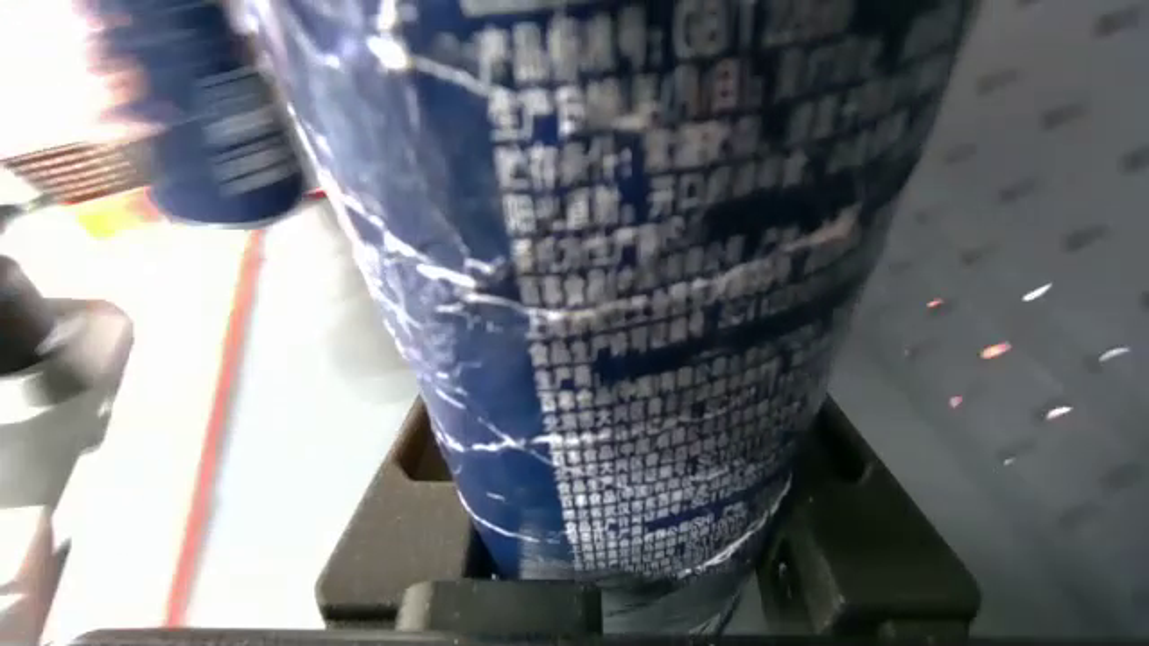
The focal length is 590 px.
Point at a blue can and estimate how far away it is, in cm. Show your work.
Pixel: (192, 99)
Opposite edges: (128, 135), (256, 71)
Size in the image = √((256 − 128)² + (135 − 71)²) = 143 px
Actual size ≈ 4.7 cm
Depth = focal length × actual size ÷ size in the image = 590 × 4.7 ÷ 143 = 19.4 cm
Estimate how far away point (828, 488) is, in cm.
8.2
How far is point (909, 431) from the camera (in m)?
0.23
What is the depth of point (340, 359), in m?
0.28
